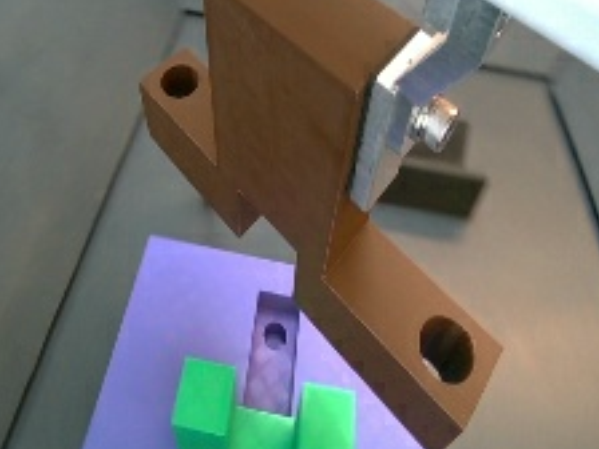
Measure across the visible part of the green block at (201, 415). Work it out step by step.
Actual size ≈ 3.1 cm
Edges: (175, 413), (231, 419)
Size in pixels = √((231 - 175)² + (419 - 413)²) = 56 px
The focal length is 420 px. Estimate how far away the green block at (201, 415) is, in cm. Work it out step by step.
Distance = focal length × actual size / size in pixels = 420 × 3.1 / 56 = 23.2 cm
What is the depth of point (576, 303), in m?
0.410
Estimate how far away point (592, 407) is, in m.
0.356
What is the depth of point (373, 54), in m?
0.118
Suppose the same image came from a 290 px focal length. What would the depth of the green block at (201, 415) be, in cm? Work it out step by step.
Distance = focal length × actual size / size in pixels = 290 × 3.1 / 56 = 16.1 cm
